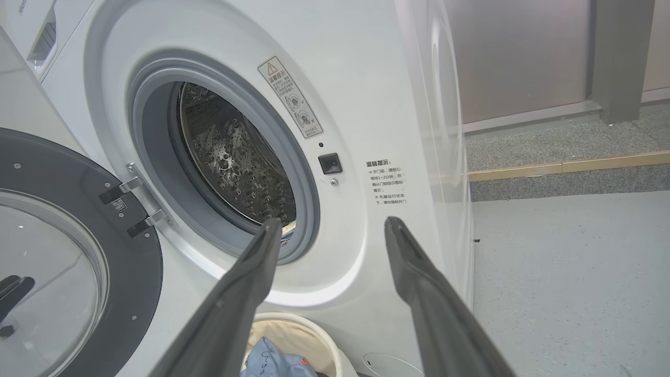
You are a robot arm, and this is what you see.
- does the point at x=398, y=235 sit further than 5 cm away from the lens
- Yes
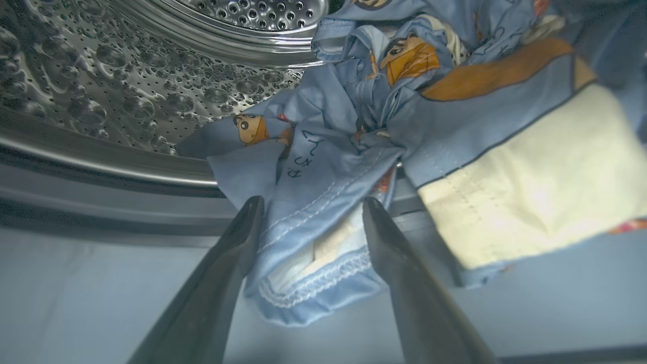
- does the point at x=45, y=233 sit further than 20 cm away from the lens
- No
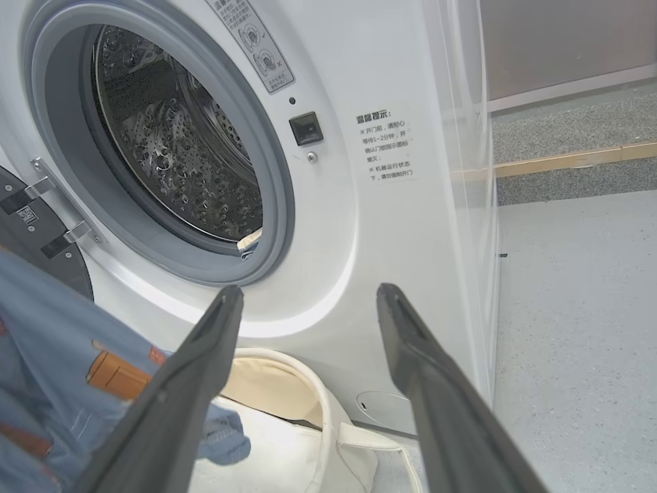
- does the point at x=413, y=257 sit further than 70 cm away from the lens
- No
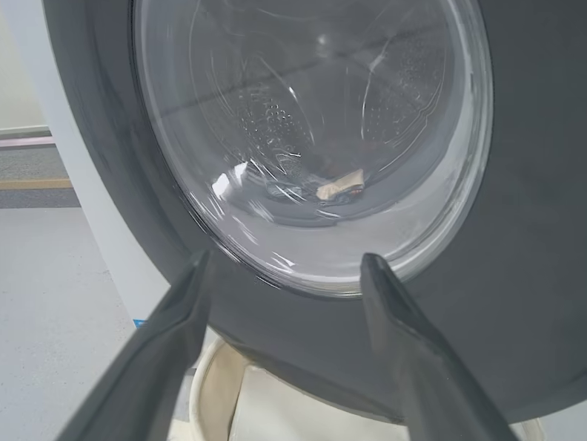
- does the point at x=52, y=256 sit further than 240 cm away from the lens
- No
